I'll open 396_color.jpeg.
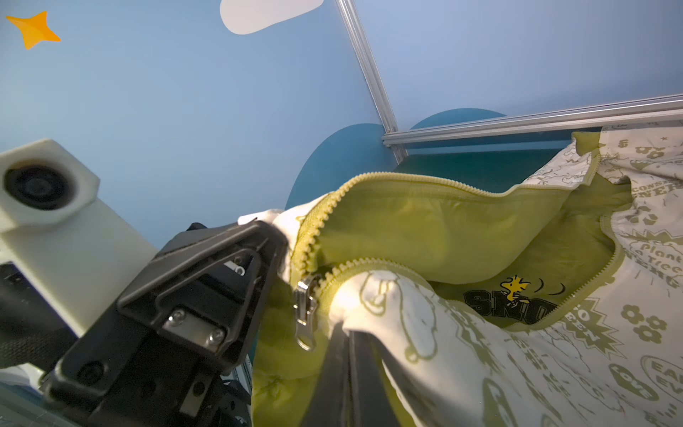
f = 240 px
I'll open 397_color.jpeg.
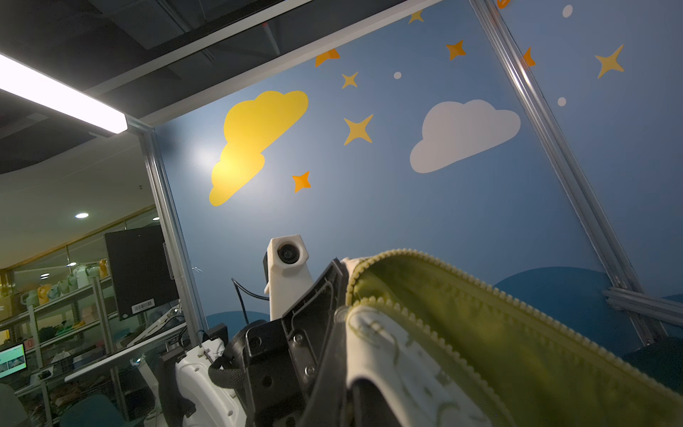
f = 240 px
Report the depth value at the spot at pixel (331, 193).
~66.5 centimetres
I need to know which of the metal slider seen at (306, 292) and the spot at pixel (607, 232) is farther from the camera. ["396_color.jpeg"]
The spot at pixel (607, 232)
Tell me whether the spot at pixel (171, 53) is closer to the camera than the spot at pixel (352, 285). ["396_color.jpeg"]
Nope
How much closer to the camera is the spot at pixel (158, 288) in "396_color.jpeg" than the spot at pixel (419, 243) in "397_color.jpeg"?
52.4 centimetres
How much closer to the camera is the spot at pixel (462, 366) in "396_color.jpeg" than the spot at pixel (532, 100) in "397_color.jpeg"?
56.2 centimetres
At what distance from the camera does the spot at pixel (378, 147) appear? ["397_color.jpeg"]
~67.2 centimetres
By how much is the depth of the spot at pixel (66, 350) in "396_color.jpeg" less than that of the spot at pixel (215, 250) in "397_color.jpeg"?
57.1 centimetres
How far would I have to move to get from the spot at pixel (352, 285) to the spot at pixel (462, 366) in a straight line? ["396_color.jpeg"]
~4.2 centimetres
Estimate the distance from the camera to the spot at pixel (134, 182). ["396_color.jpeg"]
~49.4 centimetres
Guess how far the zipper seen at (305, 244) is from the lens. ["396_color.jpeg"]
~10.3 centimetres
